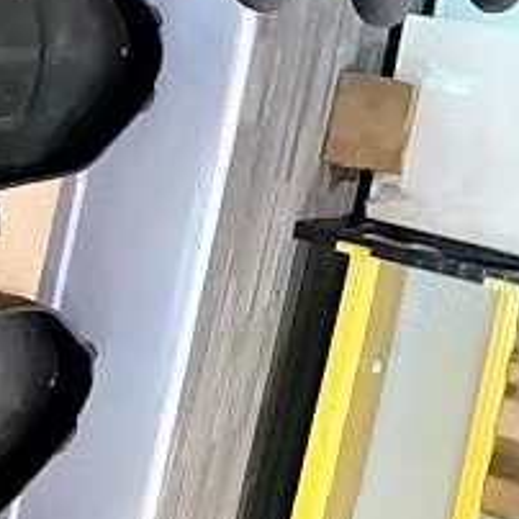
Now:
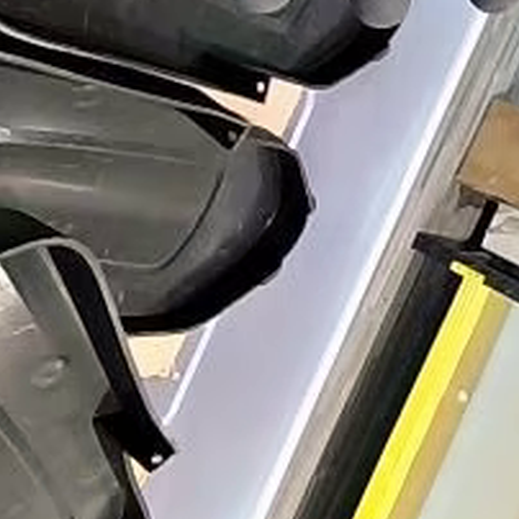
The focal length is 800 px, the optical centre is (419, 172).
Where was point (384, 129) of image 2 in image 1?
[170, 202]
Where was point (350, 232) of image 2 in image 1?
[161, 316]
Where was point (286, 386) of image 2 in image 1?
[133, 486]
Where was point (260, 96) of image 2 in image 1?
out of view
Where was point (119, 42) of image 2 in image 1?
out of view
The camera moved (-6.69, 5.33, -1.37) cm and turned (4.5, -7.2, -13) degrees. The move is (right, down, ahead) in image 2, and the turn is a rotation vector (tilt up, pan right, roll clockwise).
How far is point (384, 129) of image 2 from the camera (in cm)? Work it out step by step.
In image 1: (170, 202)
Lens distortion: small
Corrected for the turn = (170, 202) rotated by (-4.5, 7.2, 13) degrees = (268, 219)
Shift in x = 268 − 384 = -116 px
Pixels from centre = 268 − 419 = -151 px
Depth = (focal length × move right − pixels from centre × move ahead) ÷ shift = (800 × (-6.69) − (-151) × (-1.37)) ÷ (-116) = (-5352 − 206.87) ÷ (-116) = -5558.87 ÷ (-116) = 47.9 cm
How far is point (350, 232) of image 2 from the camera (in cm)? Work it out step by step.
In image 1: (161, 316)
Lens distortion: small
Corrected for the turn = (161, 316) rotated by (-4.5, 7.2, 13) degrees = (233, 326)
Shift in x = 233 − 350 = -117 px
Pixels from centre = 233 − 419 = -186 px
Depth = (focal length × move right − pixels from centre × move ahead) ÷ shift = (800 × (-6.69) − (-186) × (-1.37)) ÷ (-117) = (-5352 − 254.82) ÷ (-117) = -5606.82 ÷ (-117) = 47.9 cm
